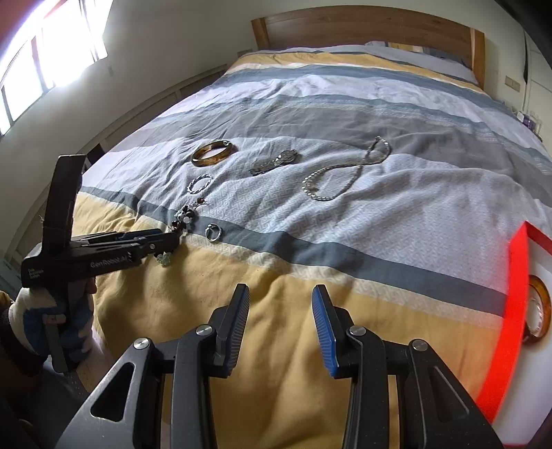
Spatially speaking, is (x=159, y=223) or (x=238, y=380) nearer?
(x=238, y=380)

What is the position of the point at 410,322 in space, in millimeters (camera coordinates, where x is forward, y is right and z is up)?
(126, 95, -63)

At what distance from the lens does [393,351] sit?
0.201ft

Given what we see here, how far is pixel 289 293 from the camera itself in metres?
0.161

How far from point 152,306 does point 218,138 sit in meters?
0.329

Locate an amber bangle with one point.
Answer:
(538,311)

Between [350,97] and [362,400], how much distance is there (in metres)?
0.557

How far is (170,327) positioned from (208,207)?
14.4 centimetres

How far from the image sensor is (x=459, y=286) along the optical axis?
0.422 ft

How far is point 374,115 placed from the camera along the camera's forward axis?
33.6 centimetres

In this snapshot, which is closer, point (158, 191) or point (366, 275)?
point (366, 275)

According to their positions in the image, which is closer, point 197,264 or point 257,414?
point 257,414

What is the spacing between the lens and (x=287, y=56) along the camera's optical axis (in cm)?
100.1

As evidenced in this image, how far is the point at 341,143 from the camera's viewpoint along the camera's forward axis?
283mm

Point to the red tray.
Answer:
(514, 311)

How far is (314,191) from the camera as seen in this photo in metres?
0.230

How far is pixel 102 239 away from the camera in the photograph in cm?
17.5

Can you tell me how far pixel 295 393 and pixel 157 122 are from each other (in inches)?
37.51

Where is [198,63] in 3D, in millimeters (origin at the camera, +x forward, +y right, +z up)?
(1326, -736, 1532)
